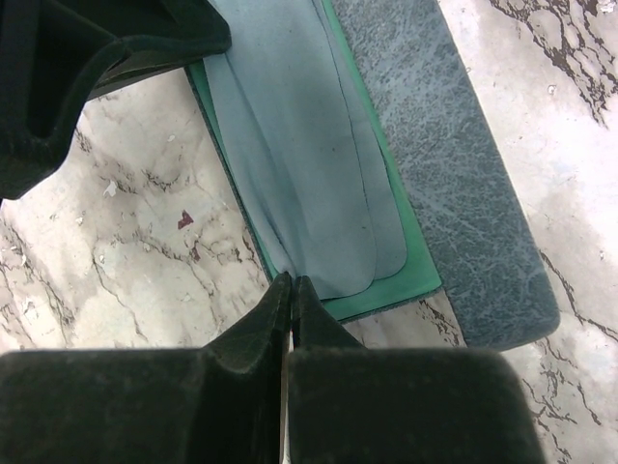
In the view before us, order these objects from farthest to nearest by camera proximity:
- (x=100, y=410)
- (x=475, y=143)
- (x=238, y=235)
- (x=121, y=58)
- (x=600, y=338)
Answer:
(x=238, y=235) > (x=600, y=338) > (x=475, y=143) > (x=121, y=58) > (x=100, y=410)

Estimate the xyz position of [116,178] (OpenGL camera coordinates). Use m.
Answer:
(-0.098, 0.028, -0.189)

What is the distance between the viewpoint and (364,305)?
5.94 inches

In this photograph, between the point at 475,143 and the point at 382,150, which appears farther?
the point at 382,150

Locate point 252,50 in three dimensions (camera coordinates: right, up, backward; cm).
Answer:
(-2.4, 7.5, -15.4)

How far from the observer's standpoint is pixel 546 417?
14.2 cm

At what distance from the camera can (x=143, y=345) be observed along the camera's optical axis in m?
0.20

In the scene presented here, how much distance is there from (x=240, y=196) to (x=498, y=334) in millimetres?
107

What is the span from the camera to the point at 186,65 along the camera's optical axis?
15.0cm

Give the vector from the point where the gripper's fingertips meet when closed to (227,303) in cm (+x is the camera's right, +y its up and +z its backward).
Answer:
(-3.4, -1.2, -2.8)

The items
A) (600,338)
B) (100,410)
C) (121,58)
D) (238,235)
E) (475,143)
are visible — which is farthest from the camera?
(238,235)

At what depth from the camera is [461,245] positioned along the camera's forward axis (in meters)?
0.11

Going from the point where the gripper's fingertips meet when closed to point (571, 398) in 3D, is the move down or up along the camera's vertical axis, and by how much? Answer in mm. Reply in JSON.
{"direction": "down", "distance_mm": 41}

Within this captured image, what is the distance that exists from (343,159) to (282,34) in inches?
2.20

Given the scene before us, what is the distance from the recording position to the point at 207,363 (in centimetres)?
3.8

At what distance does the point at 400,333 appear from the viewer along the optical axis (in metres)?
0.15

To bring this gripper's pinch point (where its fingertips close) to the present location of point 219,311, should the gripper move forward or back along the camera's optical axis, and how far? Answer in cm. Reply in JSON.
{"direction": "forward", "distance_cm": 3.0}

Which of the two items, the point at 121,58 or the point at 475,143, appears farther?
the point at 475,143

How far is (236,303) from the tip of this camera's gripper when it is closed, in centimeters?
4.2

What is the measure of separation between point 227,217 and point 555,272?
5.27 inches

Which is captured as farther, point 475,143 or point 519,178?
point 519,178

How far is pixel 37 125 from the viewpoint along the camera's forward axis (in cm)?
6.5

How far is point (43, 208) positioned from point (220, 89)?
129 mm

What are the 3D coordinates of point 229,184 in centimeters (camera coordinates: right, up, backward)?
(-3.7, 2.3, -17.1)

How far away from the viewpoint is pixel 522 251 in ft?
0.35

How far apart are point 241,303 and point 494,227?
11.3 cm

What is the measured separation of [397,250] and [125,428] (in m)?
0.13
